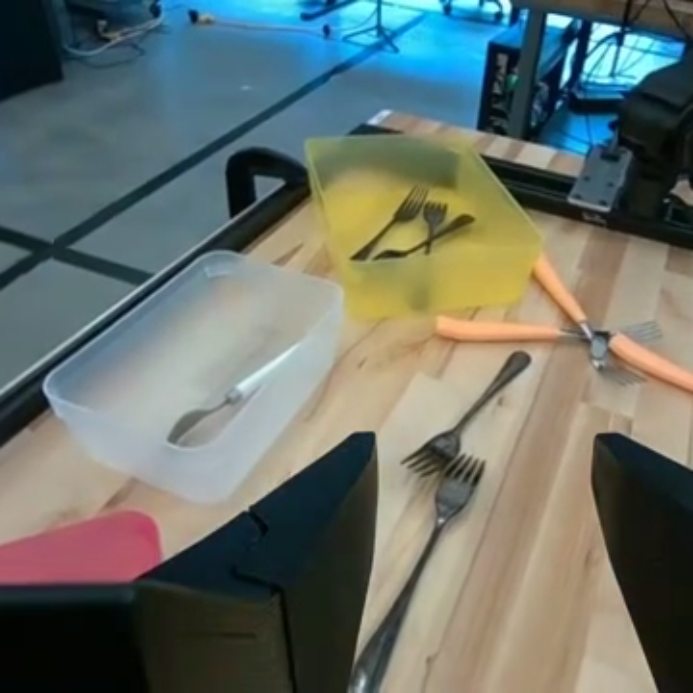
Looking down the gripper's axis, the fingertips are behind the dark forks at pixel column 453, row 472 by 0.28 meters.
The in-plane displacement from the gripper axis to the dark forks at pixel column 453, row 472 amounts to 0.01 meters right and 0.17 meters down.
